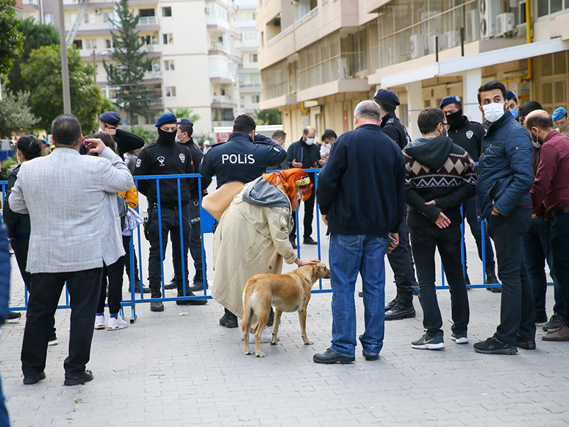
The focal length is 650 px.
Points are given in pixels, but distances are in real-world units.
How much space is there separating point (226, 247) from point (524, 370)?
9.01 ft

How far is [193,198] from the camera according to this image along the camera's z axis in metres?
8.46

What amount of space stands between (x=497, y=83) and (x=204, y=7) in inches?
3118

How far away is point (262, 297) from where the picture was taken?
542cm

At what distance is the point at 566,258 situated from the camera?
5.67 meters

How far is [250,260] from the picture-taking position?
5.93m

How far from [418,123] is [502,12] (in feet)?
48.9

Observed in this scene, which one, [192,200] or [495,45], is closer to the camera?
[192,200]

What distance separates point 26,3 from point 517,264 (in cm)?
7690

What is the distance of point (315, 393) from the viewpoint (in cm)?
467

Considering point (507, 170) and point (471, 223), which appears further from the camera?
point (471, 223)

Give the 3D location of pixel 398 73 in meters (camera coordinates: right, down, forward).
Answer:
(3.82, -4.70, 21.78)

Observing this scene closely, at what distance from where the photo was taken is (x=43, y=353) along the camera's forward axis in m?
5.07

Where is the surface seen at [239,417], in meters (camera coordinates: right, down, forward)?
(-0.30, 1.34, 4.25)

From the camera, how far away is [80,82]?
43.5m

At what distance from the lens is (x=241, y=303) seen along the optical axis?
5.97m

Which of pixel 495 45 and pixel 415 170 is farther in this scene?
pixel 495 45

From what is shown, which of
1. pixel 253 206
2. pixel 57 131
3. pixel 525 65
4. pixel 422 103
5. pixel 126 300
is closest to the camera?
pixel 57 131

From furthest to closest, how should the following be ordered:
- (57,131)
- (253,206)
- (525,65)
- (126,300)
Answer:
(525,65)
(126,300)
(253,206)
(57,131)

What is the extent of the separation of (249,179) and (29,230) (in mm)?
2200

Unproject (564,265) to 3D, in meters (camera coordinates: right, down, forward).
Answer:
(2.46, 0.46, 5.69)

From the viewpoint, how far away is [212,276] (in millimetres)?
9195

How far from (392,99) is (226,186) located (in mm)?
2089
